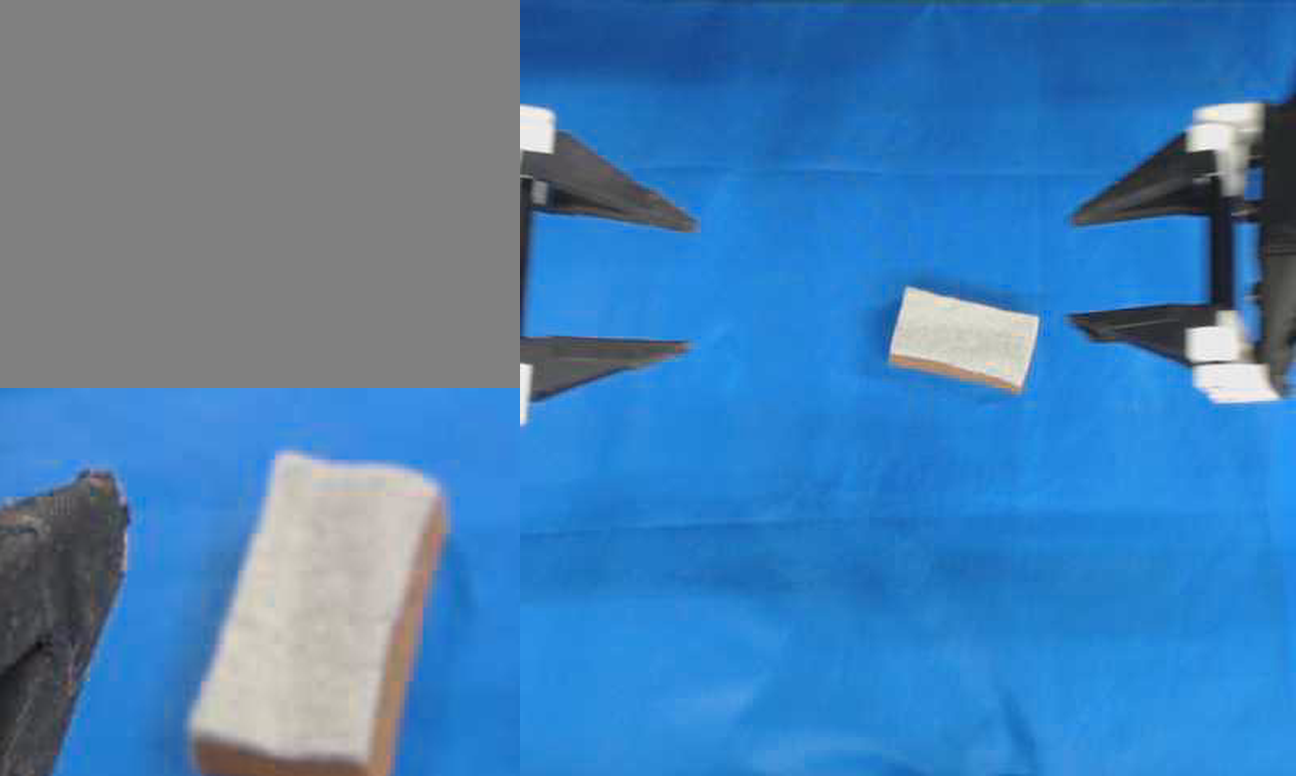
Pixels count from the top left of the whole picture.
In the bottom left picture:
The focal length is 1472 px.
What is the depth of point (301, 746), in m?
0.423
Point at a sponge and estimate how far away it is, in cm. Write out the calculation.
Location: (322, 624)
Edge pixels: (230, 606), (417, 648)
Span in pixels = √((417 - 230)² + (648 - 606)²) = 192 px
Real span ≈ 6.0 cm
Depth = focal length · real span / span in pixels = 1472 · 6.0 / 192 = 46.0 cm
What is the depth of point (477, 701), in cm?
45.9
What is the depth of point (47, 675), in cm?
14.3
